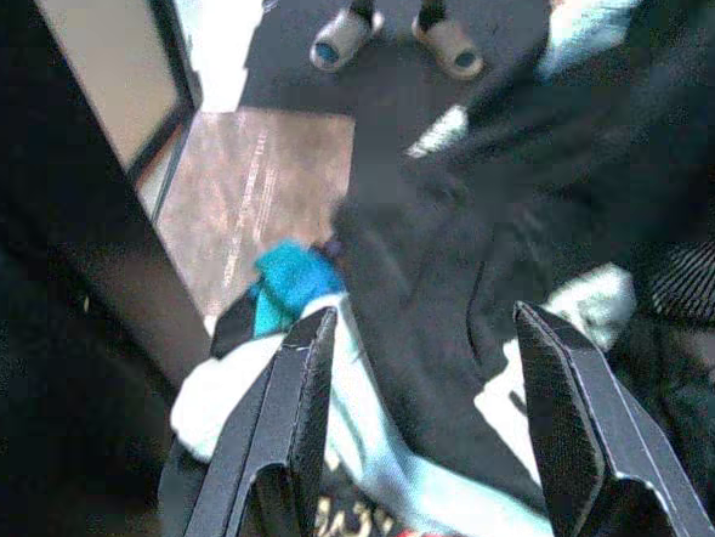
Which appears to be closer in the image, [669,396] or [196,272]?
[669,396]

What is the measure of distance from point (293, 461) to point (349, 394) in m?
0.156

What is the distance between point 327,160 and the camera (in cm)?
96.7

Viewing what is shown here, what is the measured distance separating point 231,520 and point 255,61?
1.159 meters

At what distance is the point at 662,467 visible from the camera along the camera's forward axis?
66 millimetres

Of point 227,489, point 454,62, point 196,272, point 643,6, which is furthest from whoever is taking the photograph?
point 454,62

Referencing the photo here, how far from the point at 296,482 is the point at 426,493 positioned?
0.154 m

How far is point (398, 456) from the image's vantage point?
206 millimetres

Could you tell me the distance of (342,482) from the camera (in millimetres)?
228

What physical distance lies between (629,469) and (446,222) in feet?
0.542

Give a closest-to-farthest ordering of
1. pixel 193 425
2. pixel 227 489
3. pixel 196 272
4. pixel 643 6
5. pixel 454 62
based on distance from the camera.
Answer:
pixel 227 489 < pixel 643 6 < pixel 193 425 < pixel 196 272 < pixel 454 62

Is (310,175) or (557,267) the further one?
(310,175)

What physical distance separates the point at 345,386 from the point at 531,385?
134 mm

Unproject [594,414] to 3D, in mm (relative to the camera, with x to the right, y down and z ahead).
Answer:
(35, 22, 73)

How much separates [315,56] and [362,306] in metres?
1.007

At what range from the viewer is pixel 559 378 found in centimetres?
8.3

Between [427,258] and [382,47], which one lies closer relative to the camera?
[427,258]

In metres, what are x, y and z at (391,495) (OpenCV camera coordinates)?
(0.015, 0.098, 0.214)

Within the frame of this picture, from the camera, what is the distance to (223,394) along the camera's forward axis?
0.817 ft

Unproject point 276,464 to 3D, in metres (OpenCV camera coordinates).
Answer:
(-0.011, 0.027, 0.068)

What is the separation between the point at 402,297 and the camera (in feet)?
0.690

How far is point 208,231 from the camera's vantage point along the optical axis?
892 millimetres

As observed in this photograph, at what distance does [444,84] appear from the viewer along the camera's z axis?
1.087m
